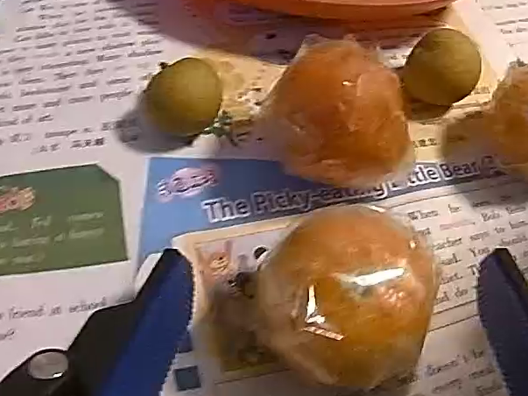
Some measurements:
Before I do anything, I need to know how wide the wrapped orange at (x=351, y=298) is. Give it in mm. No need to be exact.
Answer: 39 millimetres.
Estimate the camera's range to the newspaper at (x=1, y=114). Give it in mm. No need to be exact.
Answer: 151 millimetres.
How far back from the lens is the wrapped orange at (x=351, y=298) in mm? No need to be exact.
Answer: 101 millimetres.
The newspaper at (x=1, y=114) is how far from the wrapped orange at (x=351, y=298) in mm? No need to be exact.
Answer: 126 millimetres.
